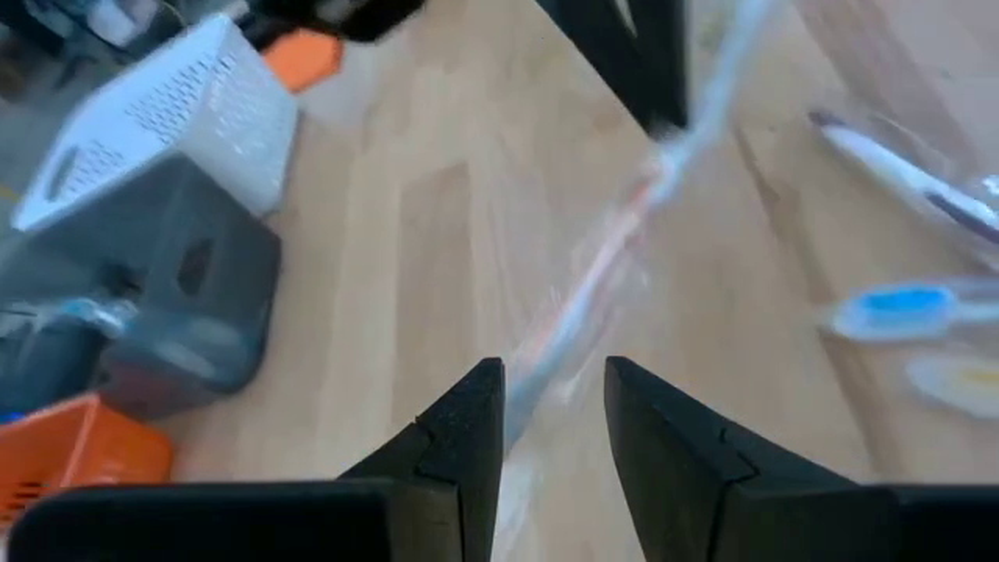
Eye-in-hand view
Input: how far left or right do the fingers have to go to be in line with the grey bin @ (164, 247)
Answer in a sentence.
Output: Taken left-right from the claw, the grey bin is located 0.190 meters to the left.
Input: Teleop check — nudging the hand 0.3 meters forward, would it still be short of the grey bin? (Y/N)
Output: N
